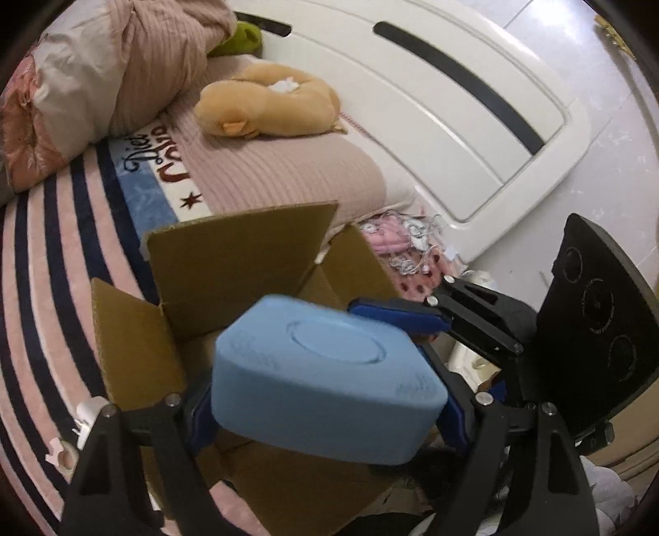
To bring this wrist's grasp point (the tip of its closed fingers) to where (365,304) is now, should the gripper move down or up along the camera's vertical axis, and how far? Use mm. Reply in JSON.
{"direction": "up", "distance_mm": 21}

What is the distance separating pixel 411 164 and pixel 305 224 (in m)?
0.495

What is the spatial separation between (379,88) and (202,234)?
0.629 metres

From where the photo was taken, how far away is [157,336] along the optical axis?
0.472ft

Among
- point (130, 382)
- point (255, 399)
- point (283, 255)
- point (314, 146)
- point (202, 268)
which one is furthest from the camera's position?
point (314, 146)

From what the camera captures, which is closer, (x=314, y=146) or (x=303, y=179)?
(x=303, y=179)

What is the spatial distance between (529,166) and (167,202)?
0.733 meters

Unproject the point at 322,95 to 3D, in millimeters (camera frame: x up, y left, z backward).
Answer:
(403, 14, -449)

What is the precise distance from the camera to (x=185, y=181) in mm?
363

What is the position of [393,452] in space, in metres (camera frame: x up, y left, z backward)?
(-0.058, -0.021, -0.068)

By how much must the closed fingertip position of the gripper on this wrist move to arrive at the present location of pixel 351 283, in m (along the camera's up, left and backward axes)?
(0.031, -0.020, -0.083)

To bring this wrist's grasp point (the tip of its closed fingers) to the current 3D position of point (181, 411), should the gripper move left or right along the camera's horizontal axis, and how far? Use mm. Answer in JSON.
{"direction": "left", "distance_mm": 49}

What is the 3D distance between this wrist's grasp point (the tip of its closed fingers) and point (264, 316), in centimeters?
4.6

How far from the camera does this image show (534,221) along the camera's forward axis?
51.6cm

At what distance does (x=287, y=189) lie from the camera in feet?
1.102

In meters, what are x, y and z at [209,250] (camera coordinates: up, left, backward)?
(0.019, 0.081, -0.158)

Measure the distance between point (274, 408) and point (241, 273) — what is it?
153 mm

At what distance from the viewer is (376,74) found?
1.620ft

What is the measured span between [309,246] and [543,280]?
74.4 centimetres

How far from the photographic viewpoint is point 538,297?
582mm

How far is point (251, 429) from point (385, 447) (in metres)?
0.043

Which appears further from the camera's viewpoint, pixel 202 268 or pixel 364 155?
pixel 364 155

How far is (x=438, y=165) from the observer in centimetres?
52.9

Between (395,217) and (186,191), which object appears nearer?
(186,191)

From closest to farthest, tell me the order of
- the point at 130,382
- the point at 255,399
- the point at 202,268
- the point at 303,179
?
1. the point at 255,399
2. the point at 130,382
3. the point at 202,268
4. the point at 303,179

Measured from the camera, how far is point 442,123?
1.555 ft

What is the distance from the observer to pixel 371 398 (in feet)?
0.212
